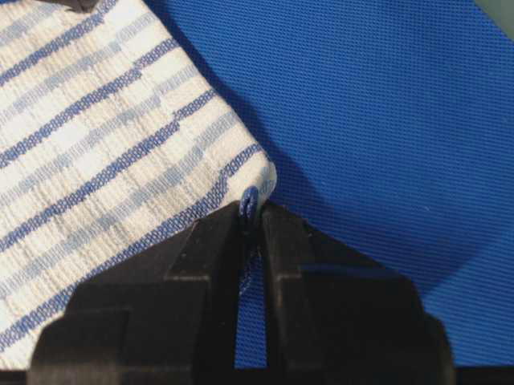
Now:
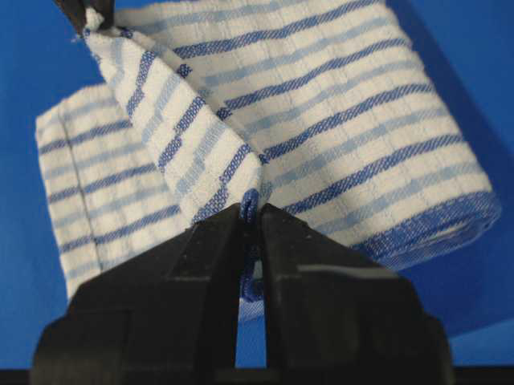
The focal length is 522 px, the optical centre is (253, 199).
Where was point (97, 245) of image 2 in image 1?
out of view
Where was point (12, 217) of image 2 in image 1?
out of view
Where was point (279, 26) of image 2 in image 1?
out of view
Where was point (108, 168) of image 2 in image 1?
out of view
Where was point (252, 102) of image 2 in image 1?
out of view
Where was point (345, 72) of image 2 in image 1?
out of view
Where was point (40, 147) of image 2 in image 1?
out of view
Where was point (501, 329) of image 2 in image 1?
out of view
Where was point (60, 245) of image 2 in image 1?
out of view
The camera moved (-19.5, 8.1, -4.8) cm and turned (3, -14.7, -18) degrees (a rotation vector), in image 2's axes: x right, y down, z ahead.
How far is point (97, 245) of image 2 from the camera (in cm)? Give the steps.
Match in image 1: out of view, so can't triangulate
Depth: about 24.9 cm
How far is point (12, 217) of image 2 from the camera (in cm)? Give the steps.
Match in image 1: out of view, so can't triangulate
Depth: about 26.6 cm
